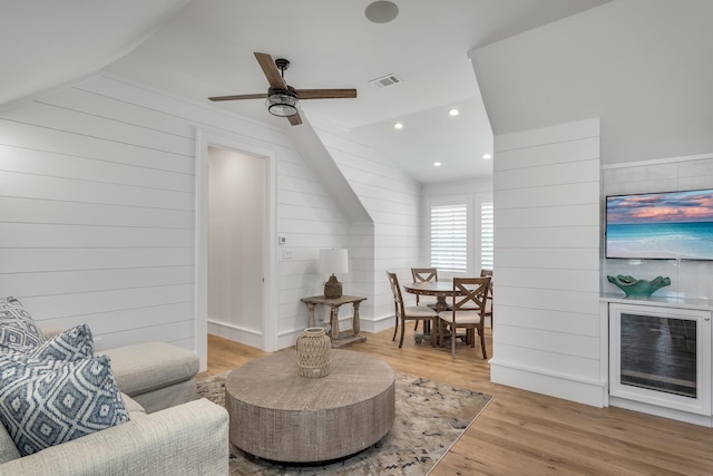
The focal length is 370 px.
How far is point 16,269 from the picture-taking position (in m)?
2.65

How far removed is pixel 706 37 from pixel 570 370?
256 centimetres

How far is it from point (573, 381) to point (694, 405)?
0.77 metres

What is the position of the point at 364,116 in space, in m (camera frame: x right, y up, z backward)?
(0.10, 1.45, -4.43)

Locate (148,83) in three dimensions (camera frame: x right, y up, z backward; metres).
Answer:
(-1.86, 1.38, -3.32)

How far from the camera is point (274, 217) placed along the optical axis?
4.48 meters

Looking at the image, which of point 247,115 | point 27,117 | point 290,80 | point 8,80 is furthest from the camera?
point 247,115

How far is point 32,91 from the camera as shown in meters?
2.35

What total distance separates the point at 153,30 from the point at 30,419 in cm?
223

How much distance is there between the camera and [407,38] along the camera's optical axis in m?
2.70

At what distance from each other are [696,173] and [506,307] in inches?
73.3

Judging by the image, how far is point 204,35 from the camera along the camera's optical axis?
2639 millimetres

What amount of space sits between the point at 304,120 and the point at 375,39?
175 centimetres

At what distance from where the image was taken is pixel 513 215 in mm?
3438

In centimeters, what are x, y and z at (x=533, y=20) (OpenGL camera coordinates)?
(120, 147, -252)

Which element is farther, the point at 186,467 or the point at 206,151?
the point at 206,151

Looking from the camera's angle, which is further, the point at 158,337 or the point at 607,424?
the point at 158,337

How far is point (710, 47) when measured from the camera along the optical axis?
2.44 metres

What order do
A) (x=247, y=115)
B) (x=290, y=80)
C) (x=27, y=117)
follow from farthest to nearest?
(x=247, y=115)
(x=290, y=80)
(x=27, y=117)

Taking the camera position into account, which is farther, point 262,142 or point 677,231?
point 262,142

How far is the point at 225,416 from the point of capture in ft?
4.59

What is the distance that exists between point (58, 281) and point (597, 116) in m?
4.45

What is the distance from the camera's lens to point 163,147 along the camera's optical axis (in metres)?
3.49
